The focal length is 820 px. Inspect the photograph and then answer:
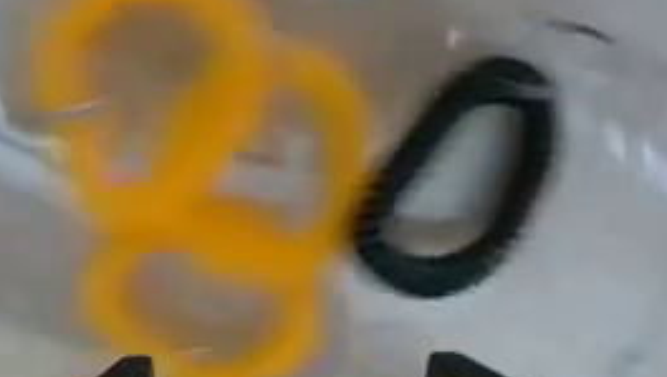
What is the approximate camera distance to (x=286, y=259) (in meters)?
0.203

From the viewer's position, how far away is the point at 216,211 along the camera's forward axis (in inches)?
7.72

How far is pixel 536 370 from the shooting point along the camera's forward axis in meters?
0.224

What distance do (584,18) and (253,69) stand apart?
2.97 inches

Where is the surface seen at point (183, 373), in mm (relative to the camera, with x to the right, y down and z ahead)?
(-39, 48, 207)

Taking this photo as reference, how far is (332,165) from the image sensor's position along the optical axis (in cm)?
19.8

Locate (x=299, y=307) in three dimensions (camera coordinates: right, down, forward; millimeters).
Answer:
(-9, 30, 207)

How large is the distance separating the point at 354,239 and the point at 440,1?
5.8 cm

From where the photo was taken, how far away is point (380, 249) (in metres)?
0.205

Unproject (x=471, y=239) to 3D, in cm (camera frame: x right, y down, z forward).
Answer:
(3.3, 1.3, 20.9)

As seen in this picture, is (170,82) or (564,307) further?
(564,307)

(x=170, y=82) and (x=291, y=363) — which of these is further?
(x=291, y=363)

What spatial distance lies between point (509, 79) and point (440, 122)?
1.8 cm

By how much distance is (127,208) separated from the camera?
0.192 m

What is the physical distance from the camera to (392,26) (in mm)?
191

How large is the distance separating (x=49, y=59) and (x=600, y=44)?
0.125 metres

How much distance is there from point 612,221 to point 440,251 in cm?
4.3

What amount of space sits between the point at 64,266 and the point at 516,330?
11.7 centimetres

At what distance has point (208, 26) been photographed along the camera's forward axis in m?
0.183

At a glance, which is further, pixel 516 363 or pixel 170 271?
pixel 516 363

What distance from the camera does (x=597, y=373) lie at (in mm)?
226
